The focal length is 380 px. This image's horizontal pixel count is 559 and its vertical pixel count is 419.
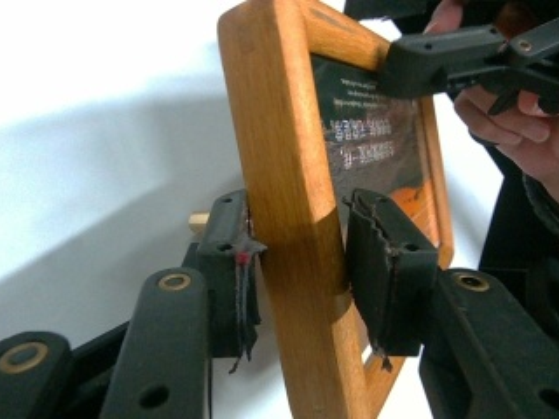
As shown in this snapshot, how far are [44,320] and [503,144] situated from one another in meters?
0.238

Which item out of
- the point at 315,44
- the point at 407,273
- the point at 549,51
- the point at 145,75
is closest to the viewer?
the point at 407,273

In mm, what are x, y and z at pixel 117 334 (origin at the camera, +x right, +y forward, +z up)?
(-30, 68, -23)

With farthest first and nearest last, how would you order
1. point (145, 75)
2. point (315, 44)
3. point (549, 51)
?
1. point (145, 75)
2. point (549, 51)
3. point (315, 44)

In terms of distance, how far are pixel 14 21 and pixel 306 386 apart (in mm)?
161

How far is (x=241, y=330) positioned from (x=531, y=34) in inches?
5.89

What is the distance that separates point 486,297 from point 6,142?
14.1cm

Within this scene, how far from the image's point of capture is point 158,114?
161 mm

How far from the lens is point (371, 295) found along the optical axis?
0.082m

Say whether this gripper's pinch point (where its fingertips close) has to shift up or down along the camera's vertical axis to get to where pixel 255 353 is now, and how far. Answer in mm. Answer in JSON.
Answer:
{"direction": "down", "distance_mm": 49}

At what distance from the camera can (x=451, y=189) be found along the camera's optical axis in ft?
1.029

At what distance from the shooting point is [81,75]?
5.73 inches

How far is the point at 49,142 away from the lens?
128mm

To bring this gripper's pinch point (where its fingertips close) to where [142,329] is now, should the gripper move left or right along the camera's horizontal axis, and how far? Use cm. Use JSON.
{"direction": "left", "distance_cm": 2.6}

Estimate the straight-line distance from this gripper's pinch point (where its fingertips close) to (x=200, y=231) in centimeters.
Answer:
5.2

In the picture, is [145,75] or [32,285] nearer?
[32,285]

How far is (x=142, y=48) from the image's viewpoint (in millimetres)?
170

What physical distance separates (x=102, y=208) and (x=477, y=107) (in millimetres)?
193

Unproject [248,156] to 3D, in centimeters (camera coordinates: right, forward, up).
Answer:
(-0.7, 9.1, 1.3)

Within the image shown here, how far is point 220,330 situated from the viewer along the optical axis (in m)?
0.078

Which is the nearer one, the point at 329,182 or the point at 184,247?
the point at 329,182

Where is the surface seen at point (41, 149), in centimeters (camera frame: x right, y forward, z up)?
(-8.1, 12.5, 2.0)

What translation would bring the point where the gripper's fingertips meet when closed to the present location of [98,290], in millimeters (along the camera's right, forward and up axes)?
(-64, 6, -19)

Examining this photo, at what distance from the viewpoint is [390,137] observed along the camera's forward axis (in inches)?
6.65

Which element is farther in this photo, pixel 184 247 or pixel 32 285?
pixel 184 247

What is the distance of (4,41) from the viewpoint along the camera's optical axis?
13.1 cm

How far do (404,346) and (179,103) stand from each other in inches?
5.48
